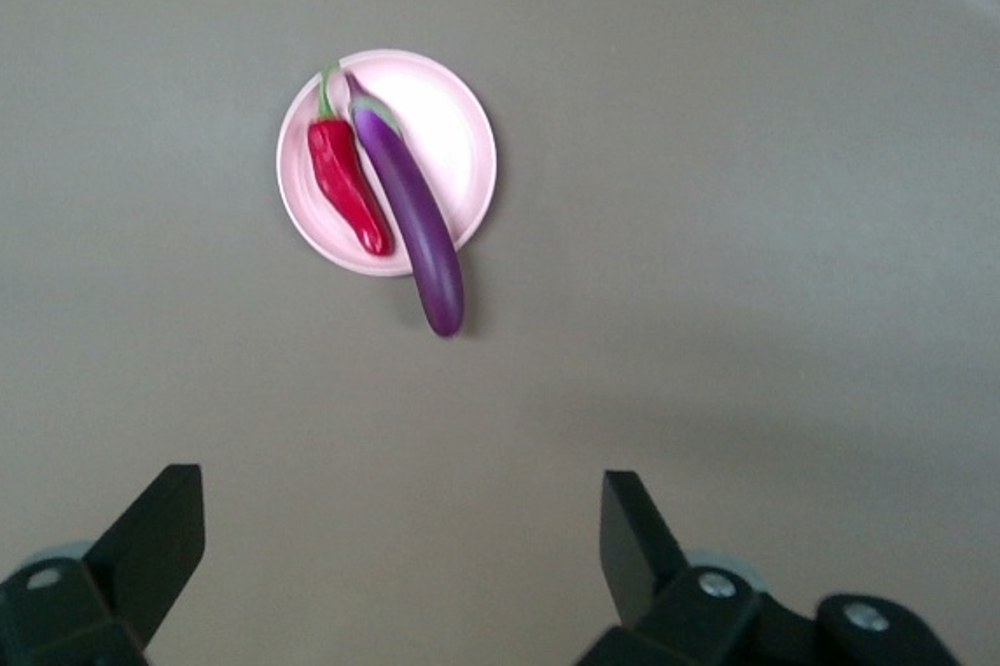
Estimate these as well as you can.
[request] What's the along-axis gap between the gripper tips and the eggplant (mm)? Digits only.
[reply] 411
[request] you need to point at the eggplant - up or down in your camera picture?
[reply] up
